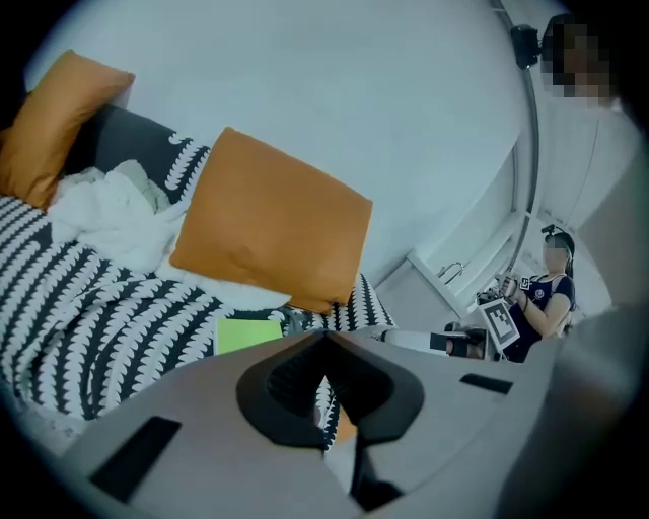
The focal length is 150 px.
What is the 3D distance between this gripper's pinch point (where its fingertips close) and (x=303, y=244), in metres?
0.309

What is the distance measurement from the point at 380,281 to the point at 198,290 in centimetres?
104.2

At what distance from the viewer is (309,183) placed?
1.368 ft

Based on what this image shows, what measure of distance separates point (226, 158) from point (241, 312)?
15.92 inches

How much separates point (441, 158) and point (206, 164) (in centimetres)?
98.8

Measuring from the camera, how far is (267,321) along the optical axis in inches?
15.08

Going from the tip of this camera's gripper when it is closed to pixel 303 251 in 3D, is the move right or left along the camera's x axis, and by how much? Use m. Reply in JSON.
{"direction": "left", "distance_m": 0.062}

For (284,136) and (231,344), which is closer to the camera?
(231,344)

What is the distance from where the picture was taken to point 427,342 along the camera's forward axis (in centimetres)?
15.0

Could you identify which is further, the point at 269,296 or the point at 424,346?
the point at 269,296

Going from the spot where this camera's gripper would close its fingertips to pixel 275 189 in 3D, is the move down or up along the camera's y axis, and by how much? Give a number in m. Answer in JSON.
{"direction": "up", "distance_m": 0.223}

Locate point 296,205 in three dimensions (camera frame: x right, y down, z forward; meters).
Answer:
(-0.073, -0.133, 0.393)

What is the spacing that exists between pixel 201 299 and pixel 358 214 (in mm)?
534

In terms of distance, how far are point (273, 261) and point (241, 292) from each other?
0.130 meters

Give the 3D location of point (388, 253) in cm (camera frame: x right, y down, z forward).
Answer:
(39.8, -0.8, 90.2)

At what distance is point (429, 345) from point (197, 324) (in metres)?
0.436

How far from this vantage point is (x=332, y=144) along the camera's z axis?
1.613 ft

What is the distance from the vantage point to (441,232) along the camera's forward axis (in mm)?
922

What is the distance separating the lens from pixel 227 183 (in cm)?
31.0

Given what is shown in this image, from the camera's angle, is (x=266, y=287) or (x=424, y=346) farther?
(x=266, y=287)

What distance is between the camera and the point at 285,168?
0.383 meters

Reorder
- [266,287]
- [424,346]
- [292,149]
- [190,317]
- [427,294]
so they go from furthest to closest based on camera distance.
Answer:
1. [427,294]
2. [292,149]
3. [266,287]
4. [190,317]
5. [424,346]

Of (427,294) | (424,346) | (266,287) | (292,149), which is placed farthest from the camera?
(427,294)

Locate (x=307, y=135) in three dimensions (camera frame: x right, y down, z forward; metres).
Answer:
(-0.057, -0.421, 0.456)

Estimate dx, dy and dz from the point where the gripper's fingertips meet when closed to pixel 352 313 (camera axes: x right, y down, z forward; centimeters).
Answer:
(9.1, 15.3, 40.6)

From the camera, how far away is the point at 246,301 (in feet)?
1.265

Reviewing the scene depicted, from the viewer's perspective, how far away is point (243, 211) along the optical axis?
0.327m
